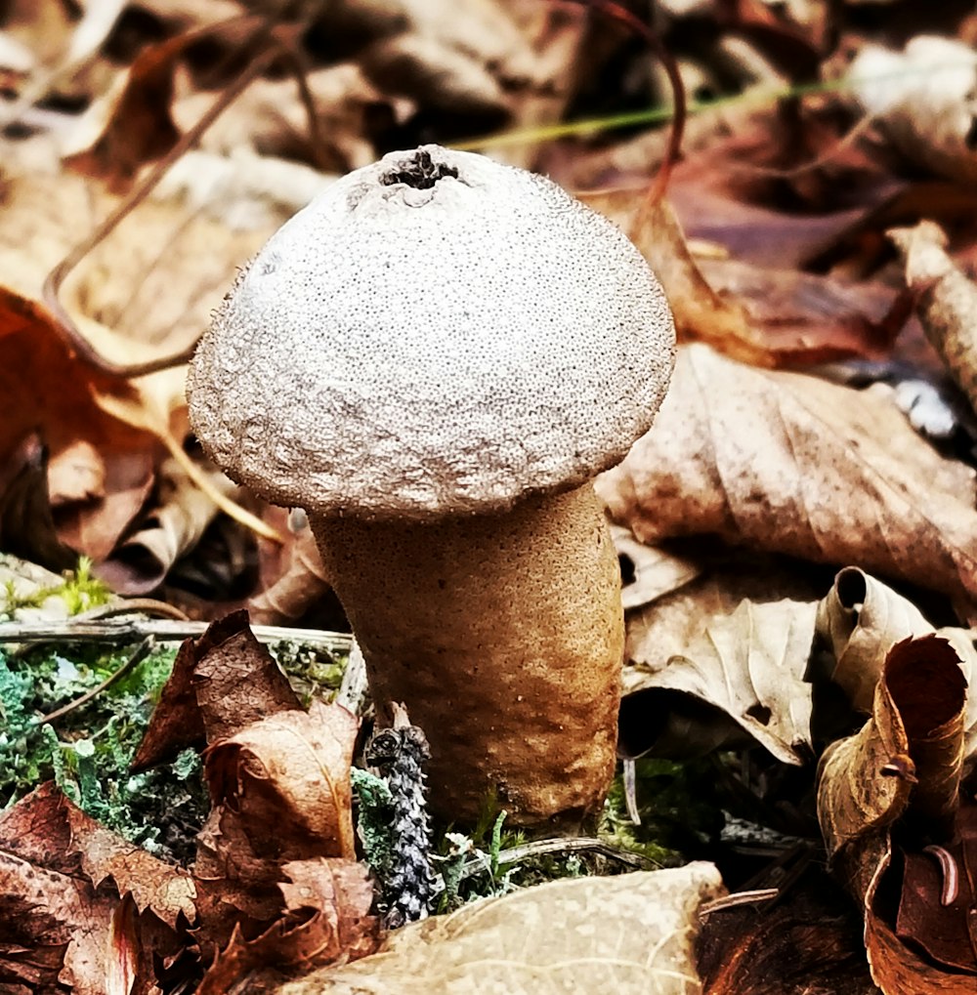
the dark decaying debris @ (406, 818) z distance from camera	6.1 in.
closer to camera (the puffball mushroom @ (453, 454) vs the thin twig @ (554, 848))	The puffball mushroom.
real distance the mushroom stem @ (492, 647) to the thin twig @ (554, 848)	0.9 in.
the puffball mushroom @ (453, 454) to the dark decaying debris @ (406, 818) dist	1.3 in.
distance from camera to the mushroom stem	6.2 in.
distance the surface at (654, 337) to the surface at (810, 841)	2.0 in.
